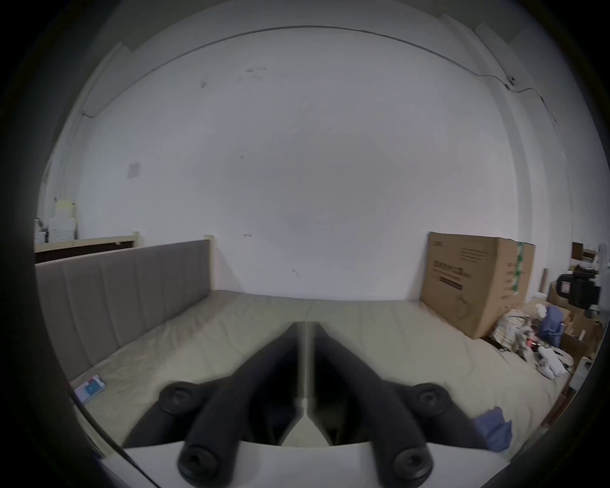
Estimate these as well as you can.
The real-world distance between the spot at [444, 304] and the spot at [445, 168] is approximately 98.3 cm.
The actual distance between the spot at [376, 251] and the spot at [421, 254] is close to 35.0 cm.
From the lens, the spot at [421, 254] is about 110.3 cm away.
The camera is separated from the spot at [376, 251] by 111.7 cm.
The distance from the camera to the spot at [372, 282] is 113.6 cm.
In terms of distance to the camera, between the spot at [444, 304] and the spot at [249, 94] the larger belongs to the spot at [249, 94].
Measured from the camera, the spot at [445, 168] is 102.0 cm away.
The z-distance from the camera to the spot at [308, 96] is 104.4 cm.
